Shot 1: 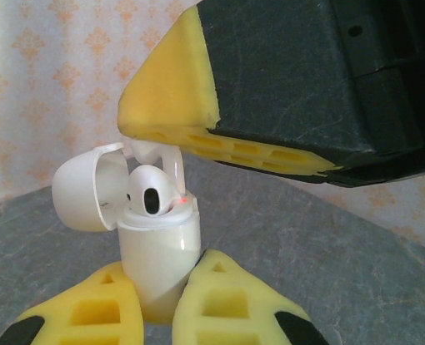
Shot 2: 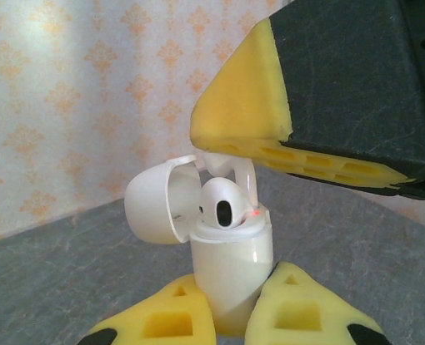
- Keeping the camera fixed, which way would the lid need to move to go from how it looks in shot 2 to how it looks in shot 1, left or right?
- Left.
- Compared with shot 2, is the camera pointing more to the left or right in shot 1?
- Right.
